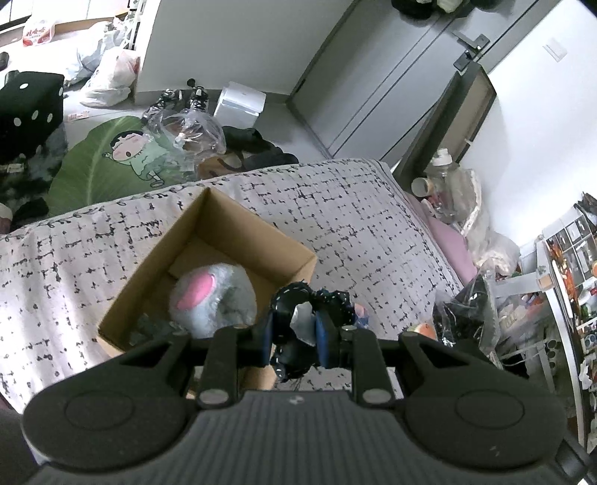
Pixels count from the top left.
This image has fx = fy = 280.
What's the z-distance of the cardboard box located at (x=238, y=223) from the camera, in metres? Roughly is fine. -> ~0.32 m.
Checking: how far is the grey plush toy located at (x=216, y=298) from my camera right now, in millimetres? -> ~252 mm.
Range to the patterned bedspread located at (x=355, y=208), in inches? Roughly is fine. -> ~21 in.
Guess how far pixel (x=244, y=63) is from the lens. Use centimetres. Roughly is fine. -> ~113 cm.
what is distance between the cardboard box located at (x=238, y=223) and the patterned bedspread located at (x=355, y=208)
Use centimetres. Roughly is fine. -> ~29 cm.
